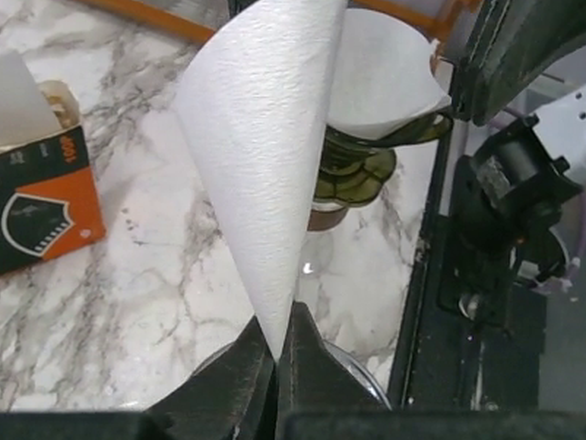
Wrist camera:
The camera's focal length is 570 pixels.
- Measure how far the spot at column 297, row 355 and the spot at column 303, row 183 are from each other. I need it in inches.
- 1.4 inches.
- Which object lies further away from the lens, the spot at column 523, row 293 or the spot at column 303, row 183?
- The spot at column 523, row 293.
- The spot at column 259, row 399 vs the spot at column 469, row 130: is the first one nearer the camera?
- Yes.
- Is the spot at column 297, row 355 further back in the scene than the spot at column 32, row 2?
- No.
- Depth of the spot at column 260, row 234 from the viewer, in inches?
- 4.6 inches.
